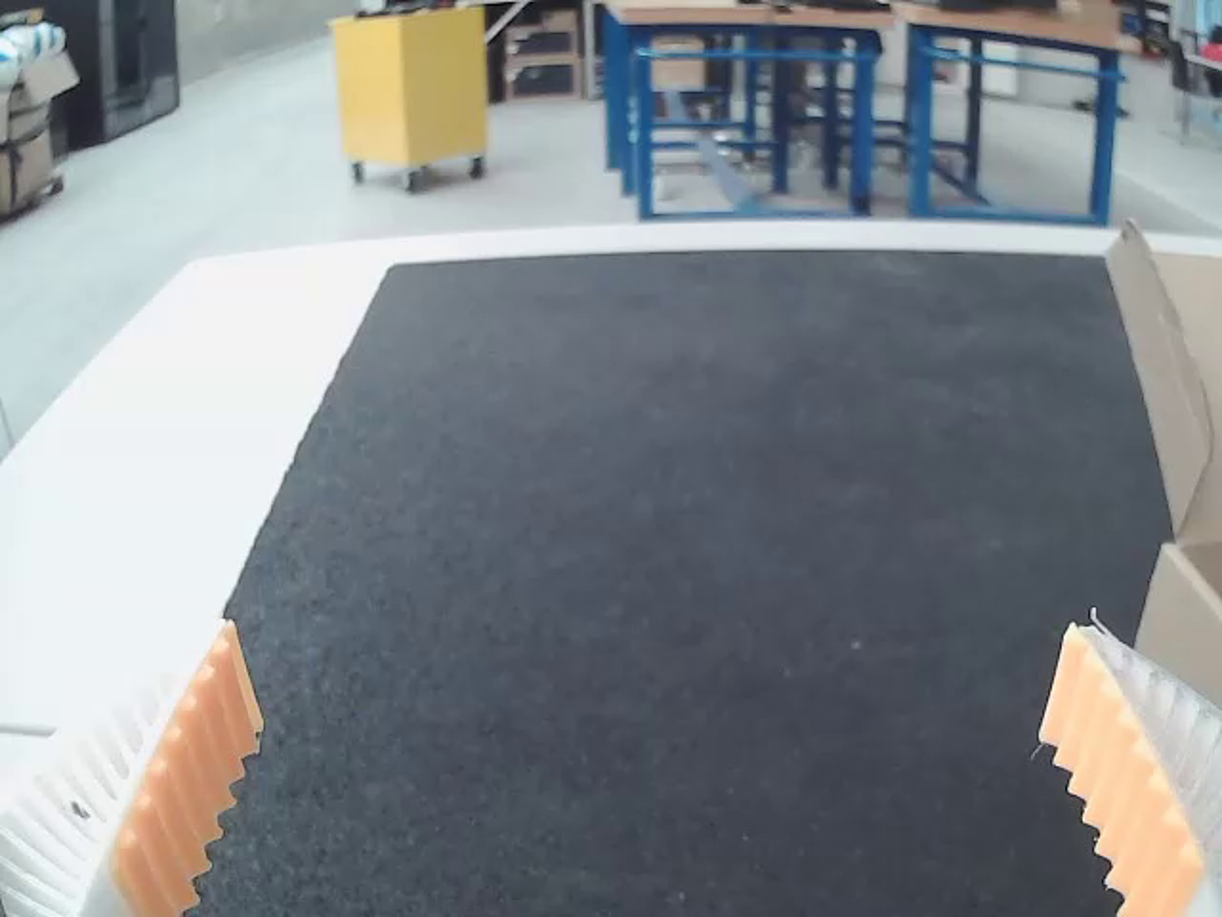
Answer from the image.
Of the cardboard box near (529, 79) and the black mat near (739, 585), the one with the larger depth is the cardboard box.
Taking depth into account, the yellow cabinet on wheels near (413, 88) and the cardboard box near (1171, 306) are 487 centimeters apart.
